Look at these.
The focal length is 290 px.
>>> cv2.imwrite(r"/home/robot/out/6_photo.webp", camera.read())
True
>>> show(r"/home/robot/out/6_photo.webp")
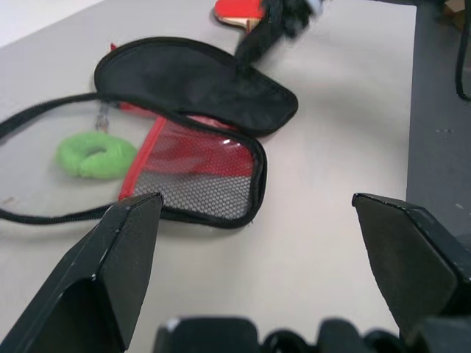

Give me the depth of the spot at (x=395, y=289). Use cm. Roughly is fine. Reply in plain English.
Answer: The distance from the camera to the spot at (x=395, y=289) is 8 centimeters.
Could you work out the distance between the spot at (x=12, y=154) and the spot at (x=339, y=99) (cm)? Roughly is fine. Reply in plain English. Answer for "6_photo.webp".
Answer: The segment joining the spot at (x=12, y=154) and the spot at (x=339, y=99) has a length of 36 centimeters.
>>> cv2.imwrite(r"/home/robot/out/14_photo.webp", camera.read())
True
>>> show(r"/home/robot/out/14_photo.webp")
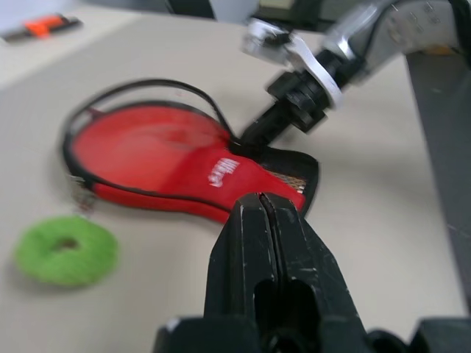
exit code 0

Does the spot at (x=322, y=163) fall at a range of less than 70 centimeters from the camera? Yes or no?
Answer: Yes
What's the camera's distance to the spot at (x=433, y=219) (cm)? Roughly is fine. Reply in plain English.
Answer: The picture puts the spot at (x=433, y=219) at a depth of 27 centimeters.
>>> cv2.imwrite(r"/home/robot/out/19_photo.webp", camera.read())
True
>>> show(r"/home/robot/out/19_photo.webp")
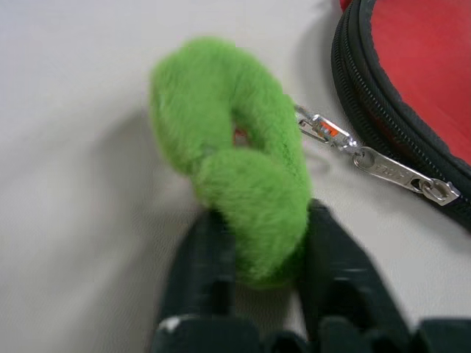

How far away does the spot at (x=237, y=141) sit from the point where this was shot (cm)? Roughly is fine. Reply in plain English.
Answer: The z-distance from the camera to the spot at (x=237, y=141) is 9 centimeters.
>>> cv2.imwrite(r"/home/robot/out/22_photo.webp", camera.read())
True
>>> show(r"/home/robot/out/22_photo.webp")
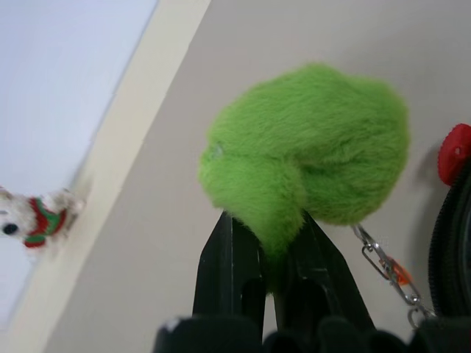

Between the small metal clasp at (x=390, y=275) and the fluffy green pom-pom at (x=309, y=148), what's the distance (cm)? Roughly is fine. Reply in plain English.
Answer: As the crow flies, the small metal clasp at (x=390, y=275) to the fluffy green pom-pom at (x=309, y=148) is 9 centimeters.
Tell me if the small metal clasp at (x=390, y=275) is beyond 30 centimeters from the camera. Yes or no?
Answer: No
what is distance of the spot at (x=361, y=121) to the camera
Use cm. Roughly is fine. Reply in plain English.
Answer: Seen from the camera, the spot at (x=361, y=121) lies at a depth of 7 centimeters.
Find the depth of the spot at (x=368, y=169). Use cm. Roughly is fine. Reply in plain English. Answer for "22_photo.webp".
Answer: The spot at (x=368, y=169) appears at a camera distance of 7 centimeters.
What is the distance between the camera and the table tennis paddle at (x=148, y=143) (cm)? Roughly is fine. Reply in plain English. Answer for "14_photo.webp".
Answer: The estimated depth of the table tennis paddle at (x=148, y=143) from the camera is 32 centimeters.
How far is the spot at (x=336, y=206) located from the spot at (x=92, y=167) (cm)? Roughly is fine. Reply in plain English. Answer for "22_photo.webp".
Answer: The Euclidean distance from the spot at (x=336, y=206) to the spot at (x=92, y=167) measures 47 centimeters.
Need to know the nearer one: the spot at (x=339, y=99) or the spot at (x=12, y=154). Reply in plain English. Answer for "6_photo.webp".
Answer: In the depth comparison of the spot at (x=339, y=99) and the spot at (x=12, y=154), the closer one is the spot at (x=12, y=154).
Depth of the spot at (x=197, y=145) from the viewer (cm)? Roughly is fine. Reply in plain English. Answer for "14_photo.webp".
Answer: The spot at (x=197, y=145) sits 31 centimeters from the camera.
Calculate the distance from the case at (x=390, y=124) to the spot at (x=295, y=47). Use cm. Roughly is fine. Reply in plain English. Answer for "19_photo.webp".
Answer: As the crow flies, the case at (x=390, y=124) to the spot at (x=295, y=47) is 6 centimeters.
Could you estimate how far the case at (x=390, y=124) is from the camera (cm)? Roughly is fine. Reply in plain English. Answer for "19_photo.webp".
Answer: The range from the camera to the case at (x=390, y=124) is 11 centimeters.
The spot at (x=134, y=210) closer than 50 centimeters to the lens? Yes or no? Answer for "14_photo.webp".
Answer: Yes
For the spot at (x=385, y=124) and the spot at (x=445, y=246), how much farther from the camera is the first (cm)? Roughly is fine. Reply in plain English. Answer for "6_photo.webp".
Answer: The range offset of the spot at (x=385, y=124) beyond the spot at (x=445, y=246) is 27 centimeters.
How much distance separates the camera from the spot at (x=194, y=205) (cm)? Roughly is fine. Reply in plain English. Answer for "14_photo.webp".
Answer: The estimated depth of the spot at (x=194, y=205) from the camera is 25 centimeters.
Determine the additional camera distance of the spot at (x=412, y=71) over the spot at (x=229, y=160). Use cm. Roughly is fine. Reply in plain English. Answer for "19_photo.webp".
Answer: Subtracting the depth of the spot at (x=229, y=160) from that of the spot at (x=412, y=71) gives 5 centimeters.
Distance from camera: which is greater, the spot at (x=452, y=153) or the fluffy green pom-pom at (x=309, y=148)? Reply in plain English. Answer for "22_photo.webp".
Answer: Of the spot at (x=452, y=153) and the fluffy green pom-pom at (x=309, y=148), the more remote from the camera is the spot at (x=452, y=153).
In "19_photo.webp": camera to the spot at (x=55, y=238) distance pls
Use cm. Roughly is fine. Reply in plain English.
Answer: The scene depth at the spot at (x=55, y=238) is 9 centimeters.
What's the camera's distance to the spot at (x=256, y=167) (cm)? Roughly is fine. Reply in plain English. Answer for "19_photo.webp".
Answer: The scene depth at the spot at (x=256, y=167) is 8 centimeters.
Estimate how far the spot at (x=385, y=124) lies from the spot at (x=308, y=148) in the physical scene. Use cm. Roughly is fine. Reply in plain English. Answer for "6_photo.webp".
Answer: Taking depth into account, the spot at (x=308, y=148) and the spot at (x=385, y=124) are 11 centimeters apart.
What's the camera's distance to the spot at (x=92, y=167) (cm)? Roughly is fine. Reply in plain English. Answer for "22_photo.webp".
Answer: Measured from the camera, the spot at (x=92, y=167) is 47 centimeters away.
